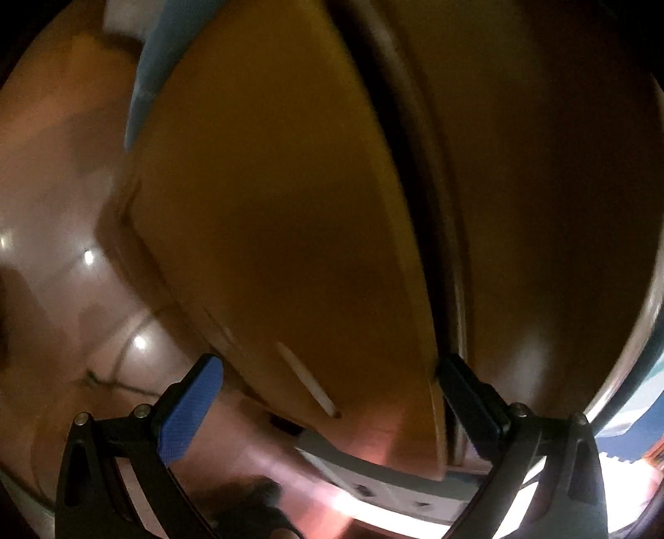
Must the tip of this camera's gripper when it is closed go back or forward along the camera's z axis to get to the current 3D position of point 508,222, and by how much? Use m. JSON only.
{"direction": "back", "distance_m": 0.053}

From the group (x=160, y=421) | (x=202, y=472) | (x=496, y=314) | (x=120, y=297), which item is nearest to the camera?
(x=160, y=421)

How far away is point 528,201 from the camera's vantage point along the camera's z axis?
0.068m

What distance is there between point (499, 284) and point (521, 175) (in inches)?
1.92

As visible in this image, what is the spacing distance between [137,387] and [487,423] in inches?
17.55

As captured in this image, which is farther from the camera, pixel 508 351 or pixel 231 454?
pixel 231 454

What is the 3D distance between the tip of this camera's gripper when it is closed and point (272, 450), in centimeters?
56.2

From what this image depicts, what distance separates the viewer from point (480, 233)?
0.288ft

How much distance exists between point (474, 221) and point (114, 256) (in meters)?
0.420

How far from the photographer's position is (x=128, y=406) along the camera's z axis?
0.275 meters

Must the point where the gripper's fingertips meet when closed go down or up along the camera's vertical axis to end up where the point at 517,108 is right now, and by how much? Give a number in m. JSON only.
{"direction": "up", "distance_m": 0.091}

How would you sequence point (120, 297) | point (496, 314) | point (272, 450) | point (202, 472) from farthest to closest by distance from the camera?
point (272, 450)
point (202, 472)
point (120, 297)
point (496, 314)

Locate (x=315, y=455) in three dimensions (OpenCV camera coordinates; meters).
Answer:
(-0.031, 0.337, 0.411)

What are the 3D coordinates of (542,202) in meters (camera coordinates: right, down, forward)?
(0.075, -0.028, 0.064)

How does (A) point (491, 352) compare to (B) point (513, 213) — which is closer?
(B) point (513, 213)

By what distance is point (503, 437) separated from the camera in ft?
0.179

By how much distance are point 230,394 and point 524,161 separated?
0.537m

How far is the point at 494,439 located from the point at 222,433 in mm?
525

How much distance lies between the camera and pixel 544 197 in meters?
0.062

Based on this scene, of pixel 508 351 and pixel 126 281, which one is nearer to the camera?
pixel 508 351

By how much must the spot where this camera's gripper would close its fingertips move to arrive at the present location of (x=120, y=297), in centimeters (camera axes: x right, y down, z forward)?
(-31.4, -1.2, 15.3)

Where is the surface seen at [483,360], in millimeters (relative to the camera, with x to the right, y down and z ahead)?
(88, 46, 124)

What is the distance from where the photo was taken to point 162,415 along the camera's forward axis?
0.064 metres

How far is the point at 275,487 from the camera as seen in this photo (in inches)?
18.10

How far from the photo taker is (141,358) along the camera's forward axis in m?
0.309

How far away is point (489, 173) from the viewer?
72 mm

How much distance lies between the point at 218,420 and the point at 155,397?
0.482 feet
